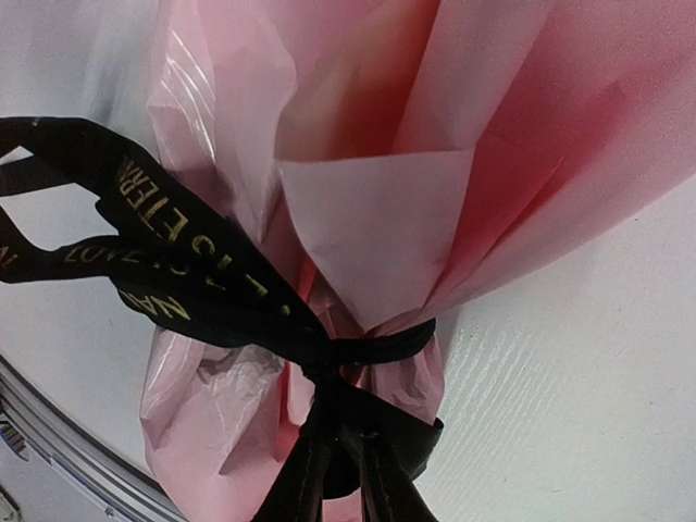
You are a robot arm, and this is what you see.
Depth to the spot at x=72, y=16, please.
16.1 centimeters
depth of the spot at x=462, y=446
16.9 centimeters
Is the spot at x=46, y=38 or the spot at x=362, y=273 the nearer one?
the spot at x=362, y=273
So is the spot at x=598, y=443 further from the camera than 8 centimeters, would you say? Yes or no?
yes
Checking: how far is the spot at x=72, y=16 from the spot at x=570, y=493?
42.4 centimeters
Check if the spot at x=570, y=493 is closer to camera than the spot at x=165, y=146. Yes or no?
no
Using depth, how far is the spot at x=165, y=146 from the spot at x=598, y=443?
23.6 centimeters
